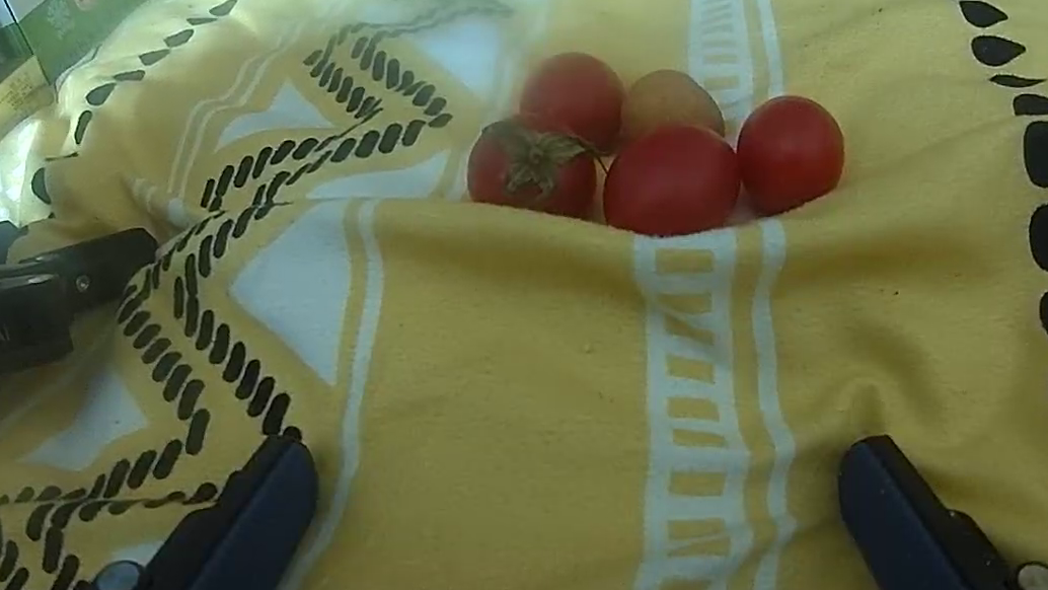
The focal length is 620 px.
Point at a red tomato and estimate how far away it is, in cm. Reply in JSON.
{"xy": [674, 183], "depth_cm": 11.7}
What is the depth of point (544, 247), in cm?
11.7
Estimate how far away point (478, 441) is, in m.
0.100
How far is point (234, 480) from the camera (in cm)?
8.1
